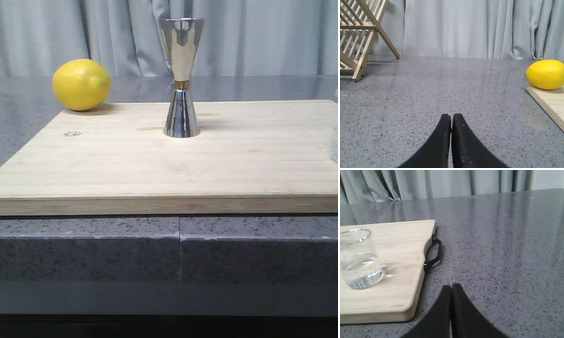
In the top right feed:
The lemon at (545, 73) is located 320 mm from the end effector's fingertips.
